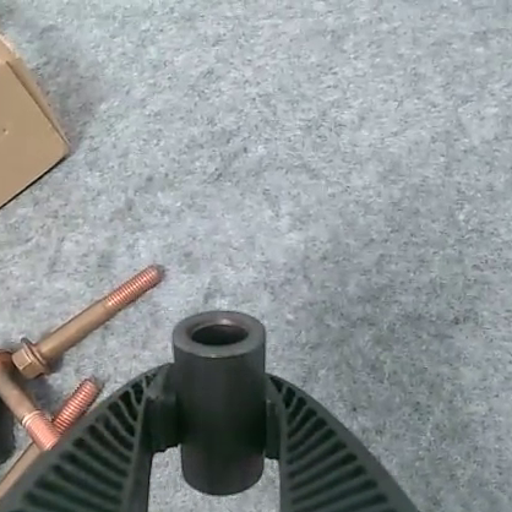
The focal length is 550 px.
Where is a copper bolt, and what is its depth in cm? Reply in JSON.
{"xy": [33, 360], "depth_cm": 24.2}
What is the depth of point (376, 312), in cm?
24.2
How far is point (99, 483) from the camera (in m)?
0.091
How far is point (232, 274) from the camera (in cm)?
26.1
